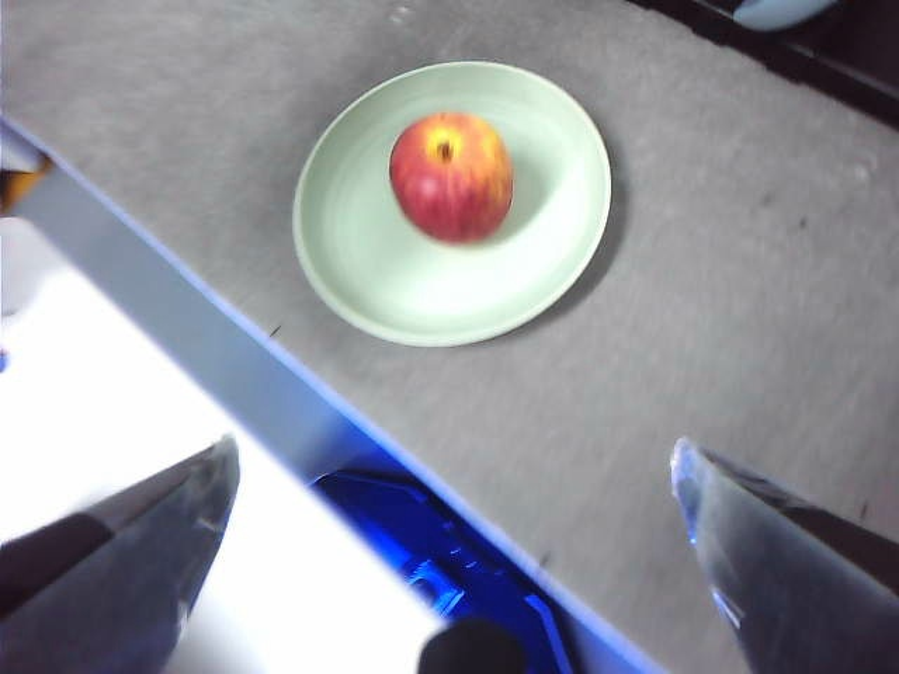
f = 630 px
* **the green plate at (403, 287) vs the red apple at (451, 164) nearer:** the red apple
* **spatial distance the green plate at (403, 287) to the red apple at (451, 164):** 90 mm
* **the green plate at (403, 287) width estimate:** 199 mm
